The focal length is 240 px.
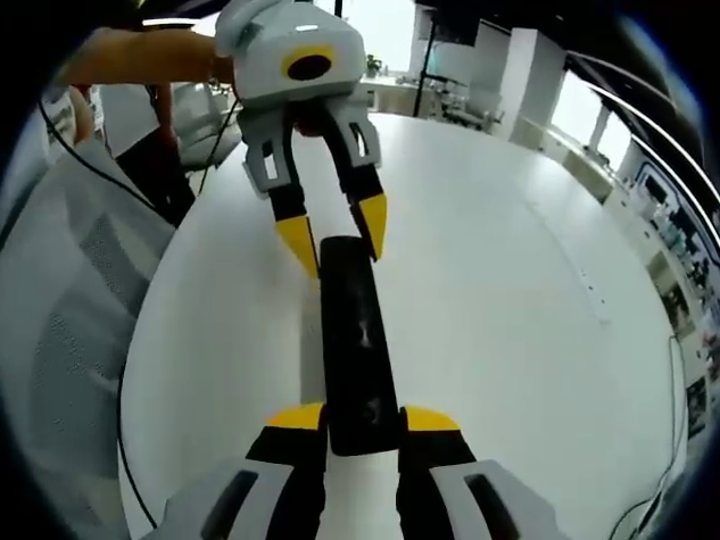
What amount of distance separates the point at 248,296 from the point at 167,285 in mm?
109

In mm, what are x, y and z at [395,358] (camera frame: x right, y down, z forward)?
(27, 68, 174)

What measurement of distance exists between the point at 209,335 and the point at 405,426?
175 mm

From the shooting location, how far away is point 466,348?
181 mm

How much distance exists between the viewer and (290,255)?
23.5 centimetres

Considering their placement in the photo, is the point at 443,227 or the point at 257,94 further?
the point at 443,227

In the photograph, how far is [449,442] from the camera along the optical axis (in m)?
0.066

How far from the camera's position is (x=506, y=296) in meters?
0.219

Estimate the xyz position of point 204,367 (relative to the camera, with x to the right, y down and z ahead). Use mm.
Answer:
(-128, 77, 154)

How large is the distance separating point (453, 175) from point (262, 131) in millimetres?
345

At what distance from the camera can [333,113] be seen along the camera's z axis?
0.140 meters

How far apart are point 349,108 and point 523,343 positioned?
0.249m

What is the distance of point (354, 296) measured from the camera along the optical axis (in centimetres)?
13.5

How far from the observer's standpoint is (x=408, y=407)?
92 millimetres

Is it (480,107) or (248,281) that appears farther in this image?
(480,107)

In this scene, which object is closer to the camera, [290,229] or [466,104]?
[290,229]

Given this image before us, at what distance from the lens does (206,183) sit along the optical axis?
0.337 m

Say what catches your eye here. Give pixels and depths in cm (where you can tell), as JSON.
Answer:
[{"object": "remote control", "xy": [357, 349], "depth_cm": 11.5}, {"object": "forearm", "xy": [131, 58]}]
